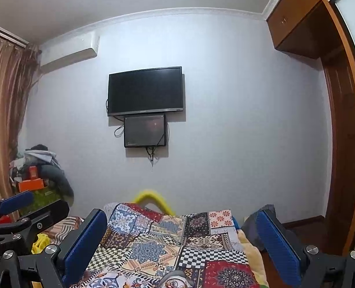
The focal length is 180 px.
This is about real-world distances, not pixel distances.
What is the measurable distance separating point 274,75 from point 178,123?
1.18 m

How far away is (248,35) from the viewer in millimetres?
1665

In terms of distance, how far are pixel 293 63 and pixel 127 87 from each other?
1875mm

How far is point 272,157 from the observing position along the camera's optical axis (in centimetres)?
162.8

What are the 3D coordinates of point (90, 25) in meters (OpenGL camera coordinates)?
(-1.115, 1.583, -1.754)

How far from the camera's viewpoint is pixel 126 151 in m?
1.70

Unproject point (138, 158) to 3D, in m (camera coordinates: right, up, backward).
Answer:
(-0.375, -0.137, -1.695)

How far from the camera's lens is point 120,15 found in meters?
1.74

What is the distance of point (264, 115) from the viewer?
1.64 m

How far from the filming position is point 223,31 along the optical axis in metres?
1.68

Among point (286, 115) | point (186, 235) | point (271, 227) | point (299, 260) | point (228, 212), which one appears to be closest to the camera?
point (299, 260)

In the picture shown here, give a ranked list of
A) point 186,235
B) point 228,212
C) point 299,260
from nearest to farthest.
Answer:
point 299,260, point 186,235, point 228,212

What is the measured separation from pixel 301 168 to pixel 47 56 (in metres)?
3.34

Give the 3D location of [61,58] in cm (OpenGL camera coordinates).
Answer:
(-141.8, 108.6, -167.9)

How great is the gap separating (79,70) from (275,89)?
7.198 feet

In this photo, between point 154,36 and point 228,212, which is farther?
point 154,36

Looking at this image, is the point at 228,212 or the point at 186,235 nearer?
the point at 186,235

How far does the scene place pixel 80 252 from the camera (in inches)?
3.09

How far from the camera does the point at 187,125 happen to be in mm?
1675

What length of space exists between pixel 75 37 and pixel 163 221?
2.26 metres

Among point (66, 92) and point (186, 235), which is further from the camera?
point (66, 92)

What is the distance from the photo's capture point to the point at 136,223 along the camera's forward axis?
83.0 centimetres

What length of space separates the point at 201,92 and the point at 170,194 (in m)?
1.03
